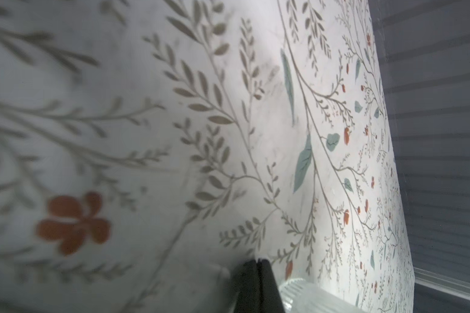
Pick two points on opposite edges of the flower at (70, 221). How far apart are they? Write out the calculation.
Actual span ≈ 1.3 cm
Edges: (63, 195), (79, 248)
Span in pixels = √((79 − 63)² + (248 − 195)²) = 55 px
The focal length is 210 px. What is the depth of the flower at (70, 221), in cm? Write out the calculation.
Distance from the camera = focal length × actual span ÷ span in pixels = 210 × 1.3 ÷ 55 = 5.0 cm
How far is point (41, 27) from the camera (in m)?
0.047
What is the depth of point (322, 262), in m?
0.157
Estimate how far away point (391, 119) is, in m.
0.413
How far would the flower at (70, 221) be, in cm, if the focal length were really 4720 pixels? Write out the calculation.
Distance from the camera = focal length × actual span ÷ span in pixels = 4720 × 1.3 ÷ 55 = 111.6 cm
